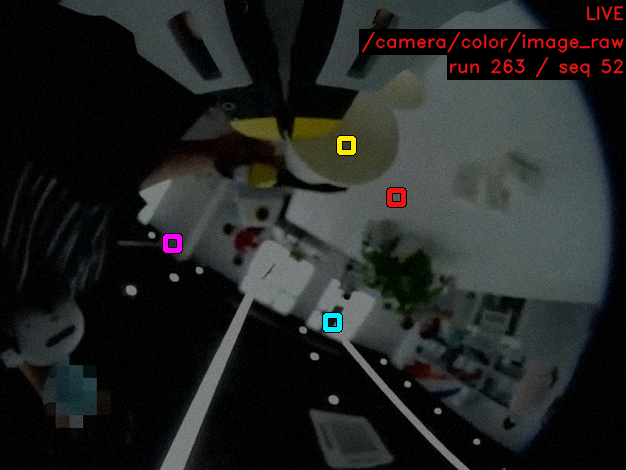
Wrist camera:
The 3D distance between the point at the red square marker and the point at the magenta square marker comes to 5526 mm.
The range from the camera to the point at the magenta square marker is 4884 mm.
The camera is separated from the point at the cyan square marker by 2164 mm.
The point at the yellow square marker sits 104 mm from the camera.
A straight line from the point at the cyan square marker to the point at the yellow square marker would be 2381 mm long.
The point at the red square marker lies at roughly 607 mm from the camera.
